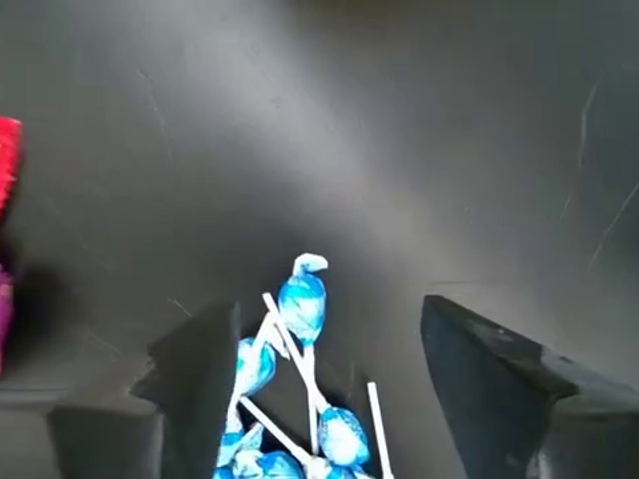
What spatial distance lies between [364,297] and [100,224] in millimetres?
111

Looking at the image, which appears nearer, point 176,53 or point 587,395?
point 587,395

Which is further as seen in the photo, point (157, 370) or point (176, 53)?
point (176, 53)

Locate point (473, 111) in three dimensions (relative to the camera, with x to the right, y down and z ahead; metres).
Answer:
(0.061, -0.051, 0.178)

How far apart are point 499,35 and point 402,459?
0.18 m

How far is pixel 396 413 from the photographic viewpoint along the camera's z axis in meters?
0.18

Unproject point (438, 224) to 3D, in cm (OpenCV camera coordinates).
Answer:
(4.8, -0.6, 17.9)

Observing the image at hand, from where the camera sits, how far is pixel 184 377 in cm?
6.6

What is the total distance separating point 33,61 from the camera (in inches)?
6.49

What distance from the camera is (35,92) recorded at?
165 millimetres

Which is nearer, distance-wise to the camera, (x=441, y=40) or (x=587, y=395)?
(x=587, y=395)

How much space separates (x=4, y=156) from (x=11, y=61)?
0.04m

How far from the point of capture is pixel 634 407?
0.191 ft

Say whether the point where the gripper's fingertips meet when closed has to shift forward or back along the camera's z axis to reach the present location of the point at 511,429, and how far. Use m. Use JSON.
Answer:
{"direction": "back", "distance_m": 0.039}

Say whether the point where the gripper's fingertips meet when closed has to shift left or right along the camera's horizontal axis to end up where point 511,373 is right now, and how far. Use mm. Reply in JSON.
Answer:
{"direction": "right", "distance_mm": 28}

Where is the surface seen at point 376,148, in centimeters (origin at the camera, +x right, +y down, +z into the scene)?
(2.2, -3.7, 17.6)

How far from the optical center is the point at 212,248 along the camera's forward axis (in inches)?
6.81

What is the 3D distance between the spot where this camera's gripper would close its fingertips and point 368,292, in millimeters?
71

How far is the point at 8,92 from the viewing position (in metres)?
0.17

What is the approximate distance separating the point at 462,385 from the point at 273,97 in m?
0.13

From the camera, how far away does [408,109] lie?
0.18m

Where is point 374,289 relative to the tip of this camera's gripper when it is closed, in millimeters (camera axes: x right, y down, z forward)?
(20, 1, 69)

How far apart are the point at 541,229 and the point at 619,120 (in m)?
0.05

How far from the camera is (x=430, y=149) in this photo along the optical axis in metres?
0.18
